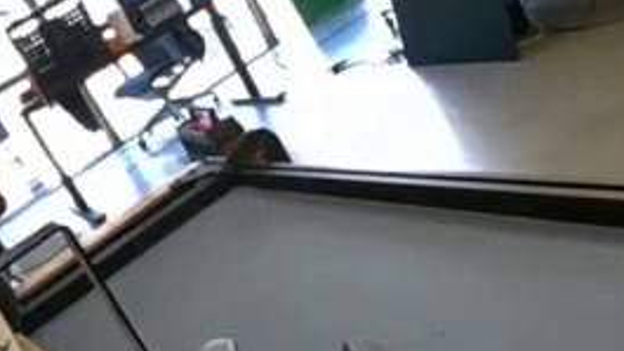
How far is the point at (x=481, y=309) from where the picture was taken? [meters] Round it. 0.43 m
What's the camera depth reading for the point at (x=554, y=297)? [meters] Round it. 0.41 m
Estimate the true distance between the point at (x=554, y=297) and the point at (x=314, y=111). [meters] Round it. 3.46 m
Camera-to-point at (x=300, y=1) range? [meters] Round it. 4.29 m
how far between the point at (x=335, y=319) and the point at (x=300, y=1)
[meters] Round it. 3.94 m
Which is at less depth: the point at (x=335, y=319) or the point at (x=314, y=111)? The point at (x=335, y=319)
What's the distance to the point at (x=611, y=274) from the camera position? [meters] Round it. 0.41 m
